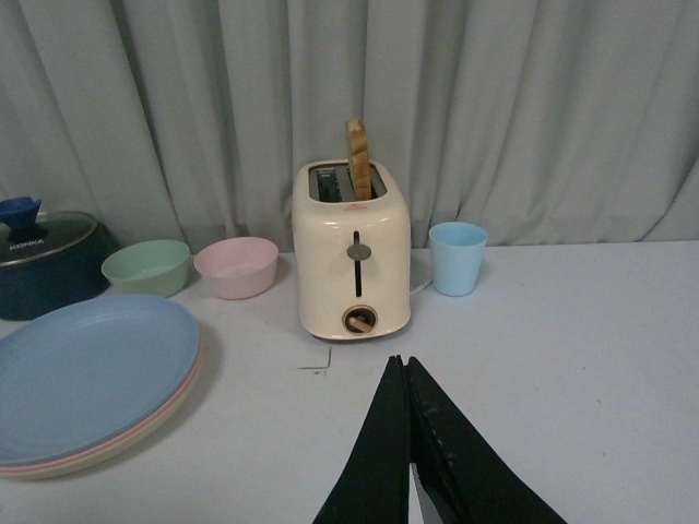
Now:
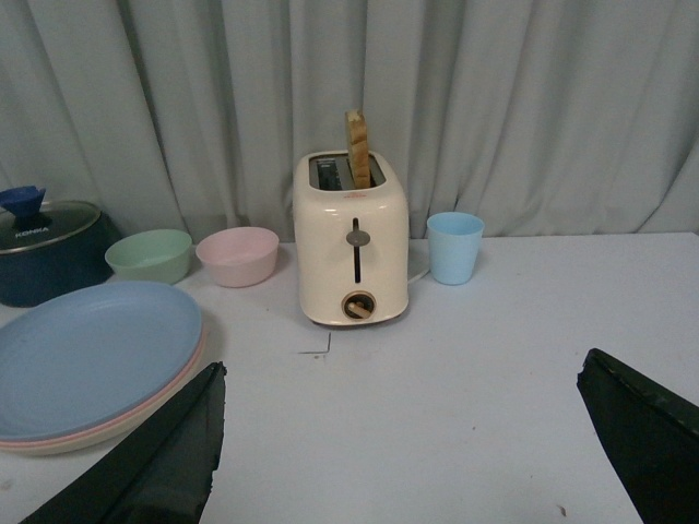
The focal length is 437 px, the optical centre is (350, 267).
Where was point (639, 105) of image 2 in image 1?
[644, 112]
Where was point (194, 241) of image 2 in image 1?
[193, 252]
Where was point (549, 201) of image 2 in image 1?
[553, 209]
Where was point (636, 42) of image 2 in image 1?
[641, 49]
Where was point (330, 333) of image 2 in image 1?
[331, 347]
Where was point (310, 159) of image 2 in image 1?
[310, 169]
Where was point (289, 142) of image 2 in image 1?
[289, 151]
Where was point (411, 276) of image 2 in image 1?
[413, 288]
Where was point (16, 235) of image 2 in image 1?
[11, 247]
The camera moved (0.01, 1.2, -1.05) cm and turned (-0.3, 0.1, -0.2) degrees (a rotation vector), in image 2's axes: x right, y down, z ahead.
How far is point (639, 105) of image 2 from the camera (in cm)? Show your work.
Match in image 1: (644, 112)
Lens distortion: small
Corrected for the turn = (644, 112) rotated by (0.3, -0.1, 0.2) degrees = (644, 111)
Shift in y = 111 - 105 = 6 px, too small to triangulate
Depth: about 59.8 cm
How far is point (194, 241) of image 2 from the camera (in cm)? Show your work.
Match in image 1: (193, 252)
Lens distortion: small
Corrected for the turn = (193, 252) rotated by (0.3, -0.1, 0.2) degrees = (192, 249)
Shift in y = 249 - 241 = 8 px, too small to triangulate
Depth: about 72.2 cm
